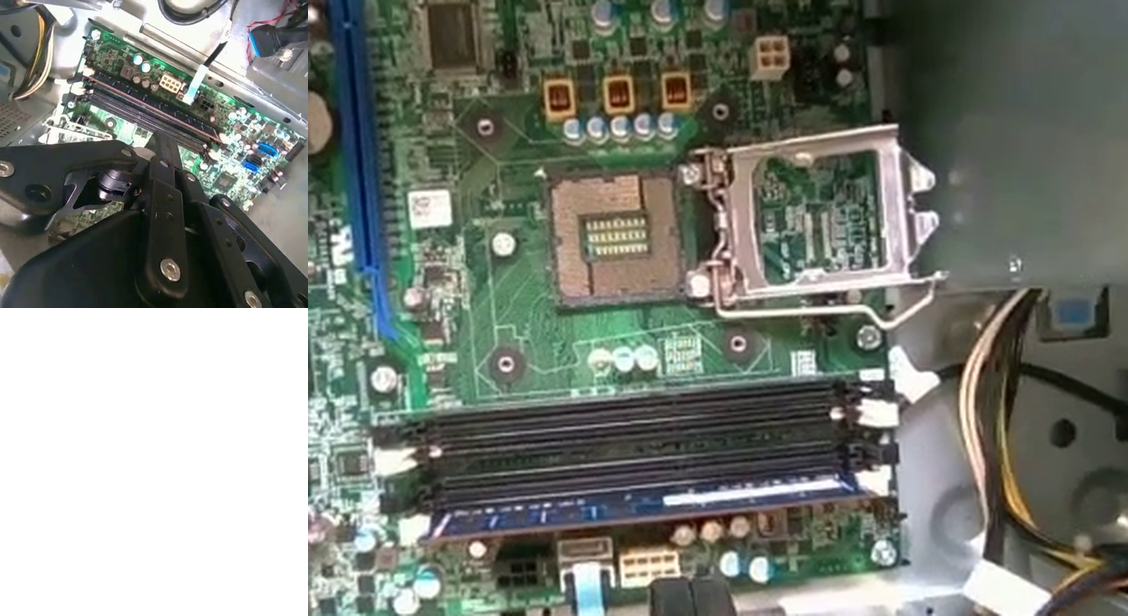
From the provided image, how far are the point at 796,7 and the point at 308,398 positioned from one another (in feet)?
0.654

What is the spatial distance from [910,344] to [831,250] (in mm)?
45

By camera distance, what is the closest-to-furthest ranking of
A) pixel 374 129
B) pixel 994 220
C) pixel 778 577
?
pixel 994 220
pixel 374 129
pixel 778 577

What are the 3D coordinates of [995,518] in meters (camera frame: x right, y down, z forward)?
(0.092, 0.071, 0.285)

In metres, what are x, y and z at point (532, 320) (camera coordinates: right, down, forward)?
(-0.059, 0.004, 0.261)

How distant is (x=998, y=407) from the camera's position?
0.287 meters

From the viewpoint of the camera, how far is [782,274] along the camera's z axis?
0.896 feet

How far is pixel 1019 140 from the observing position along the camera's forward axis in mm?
210

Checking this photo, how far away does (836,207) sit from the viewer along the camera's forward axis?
0.908ft

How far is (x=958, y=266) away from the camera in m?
0.245

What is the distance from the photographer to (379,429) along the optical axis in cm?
23.8

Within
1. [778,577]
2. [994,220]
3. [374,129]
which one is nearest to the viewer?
[994,220]

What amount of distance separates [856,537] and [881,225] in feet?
0.337

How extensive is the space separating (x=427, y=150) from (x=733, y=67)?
0.331 ft

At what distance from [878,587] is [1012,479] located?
0.058 metres

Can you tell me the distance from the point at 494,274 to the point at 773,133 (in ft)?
0.328

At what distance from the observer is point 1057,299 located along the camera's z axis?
0.300m

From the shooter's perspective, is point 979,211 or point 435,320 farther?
point 435,320

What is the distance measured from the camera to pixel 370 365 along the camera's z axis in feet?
0.828

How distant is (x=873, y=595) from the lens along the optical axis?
0.287 m

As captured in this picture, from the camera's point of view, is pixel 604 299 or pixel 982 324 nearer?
pixel 604 299

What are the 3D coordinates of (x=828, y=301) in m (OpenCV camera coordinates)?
(0.034, -0.002, 0.269)

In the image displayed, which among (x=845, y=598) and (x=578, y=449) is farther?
(x=845, y=598)
